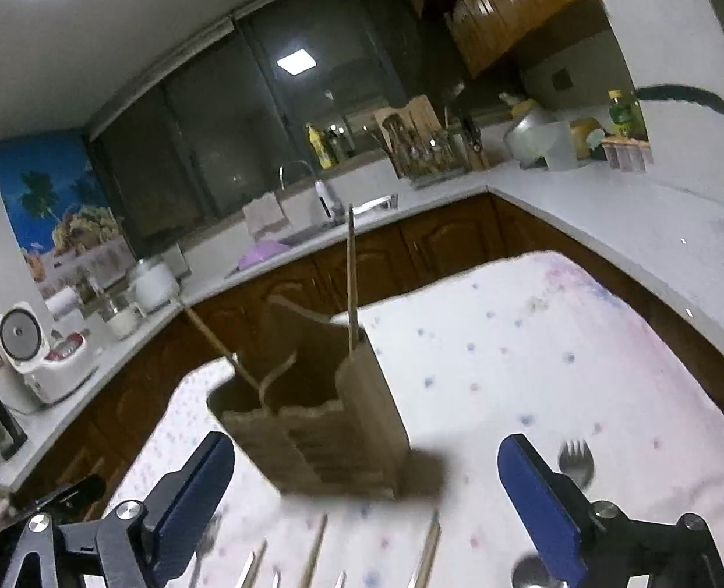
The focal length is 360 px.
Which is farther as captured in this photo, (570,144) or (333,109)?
(333,109)

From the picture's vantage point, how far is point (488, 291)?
0.544 meters

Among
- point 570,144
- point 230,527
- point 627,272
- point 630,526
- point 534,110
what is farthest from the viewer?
point 534,110

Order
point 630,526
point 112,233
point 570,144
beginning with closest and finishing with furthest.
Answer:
point 630,526 < point 570,144 < point 112,233

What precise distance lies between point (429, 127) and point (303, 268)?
2.905 ft

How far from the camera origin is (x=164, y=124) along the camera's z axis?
1.898m

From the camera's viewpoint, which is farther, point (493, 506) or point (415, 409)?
point (415, 409)

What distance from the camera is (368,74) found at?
171.9 centimetres

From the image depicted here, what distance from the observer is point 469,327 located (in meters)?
0.490

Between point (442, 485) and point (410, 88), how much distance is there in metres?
1.931

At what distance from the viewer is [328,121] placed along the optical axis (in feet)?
6.010

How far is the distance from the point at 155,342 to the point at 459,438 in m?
1.401

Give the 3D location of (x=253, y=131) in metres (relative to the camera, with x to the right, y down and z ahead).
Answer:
(-0.630, -0.971, 1.893)

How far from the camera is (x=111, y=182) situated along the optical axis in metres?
2.002

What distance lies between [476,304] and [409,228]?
32.17 inches

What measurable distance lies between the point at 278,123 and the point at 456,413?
196.4 cm

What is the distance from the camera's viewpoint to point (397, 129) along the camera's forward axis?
150.5 cm

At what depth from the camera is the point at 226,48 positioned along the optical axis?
67.16 inches

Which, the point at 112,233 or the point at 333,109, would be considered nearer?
the point at 333,109

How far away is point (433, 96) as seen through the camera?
170.3 centimetres

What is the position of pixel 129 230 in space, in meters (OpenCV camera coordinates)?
(-1.619, -0.495, 2.115)

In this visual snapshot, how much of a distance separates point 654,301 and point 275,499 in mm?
504

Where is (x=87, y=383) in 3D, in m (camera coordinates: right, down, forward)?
(-1.020, 0.295, 1.014)
